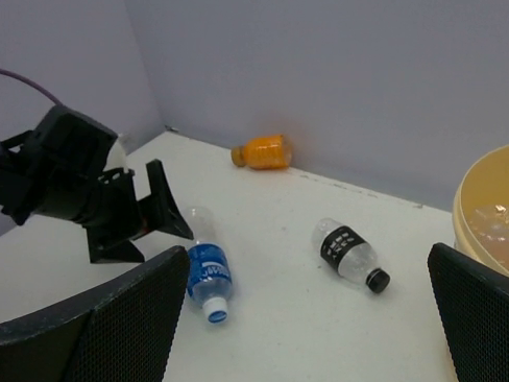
- approach-axis distance from fingertips to the bottle at (x=340, y=245): 23.6 cm
- lateral move to align with the bottle at (x=340, y=245): Right by 4.0 cm
